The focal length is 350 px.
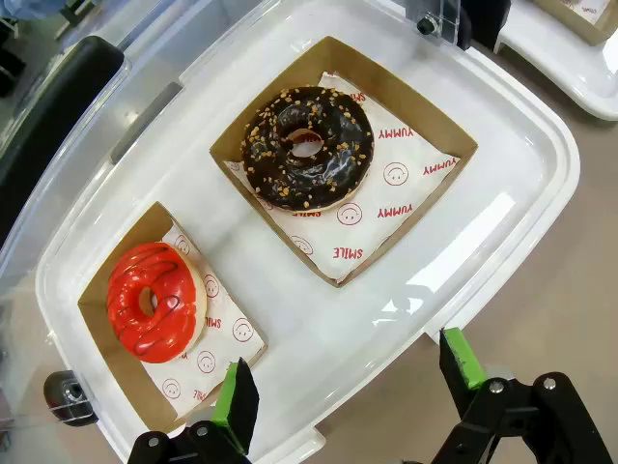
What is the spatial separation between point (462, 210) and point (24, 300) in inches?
16.00

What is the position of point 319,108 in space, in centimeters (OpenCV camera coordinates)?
(1.3, -9.4, 24.1)

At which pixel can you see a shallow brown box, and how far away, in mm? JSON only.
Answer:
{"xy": [425, 127], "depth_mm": 248}

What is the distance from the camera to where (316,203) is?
238 millimetres

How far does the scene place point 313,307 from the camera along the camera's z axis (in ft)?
0.784

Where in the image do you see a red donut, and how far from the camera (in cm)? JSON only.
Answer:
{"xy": [151, 301], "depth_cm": 25.2}

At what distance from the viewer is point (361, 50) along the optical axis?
0.876 ft

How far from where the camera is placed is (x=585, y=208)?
0.236 metres

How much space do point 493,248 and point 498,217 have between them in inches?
0.92

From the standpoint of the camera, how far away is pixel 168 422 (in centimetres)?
23.3

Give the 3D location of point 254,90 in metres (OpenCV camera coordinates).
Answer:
(-0.042, -0.132, 0.289)

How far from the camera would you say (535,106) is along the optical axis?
0.217 meters

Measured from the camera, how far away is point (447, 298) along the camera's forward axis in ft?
0.744

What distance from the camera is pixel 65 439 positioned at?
246 mm

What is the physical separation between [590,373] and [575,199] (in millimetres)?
155

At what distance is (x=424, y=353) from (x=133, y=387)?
22.4cm
